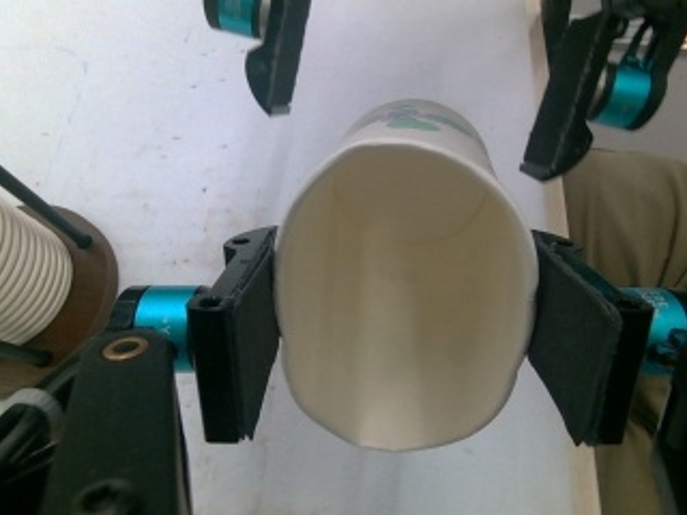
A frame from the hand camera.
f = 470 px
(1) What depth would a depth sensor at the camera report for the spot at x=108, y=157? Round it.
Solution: 12 in
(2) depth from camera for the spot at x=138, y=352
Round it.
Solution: 3 in
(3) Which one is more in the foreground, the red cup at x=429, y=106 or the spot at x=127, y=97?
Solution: Red cup not visible
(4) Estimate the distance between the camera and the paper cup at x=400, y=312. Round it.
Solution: 5 in
